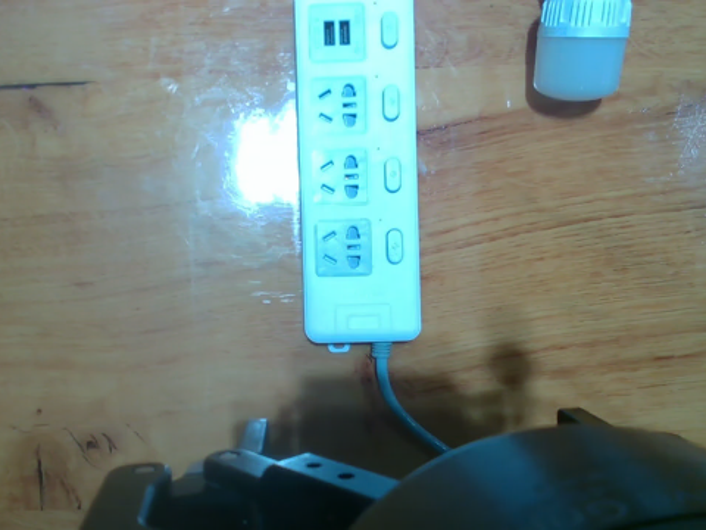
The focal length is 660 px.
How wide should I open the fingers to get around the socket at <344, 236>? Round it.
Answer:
About 0.03 meters.
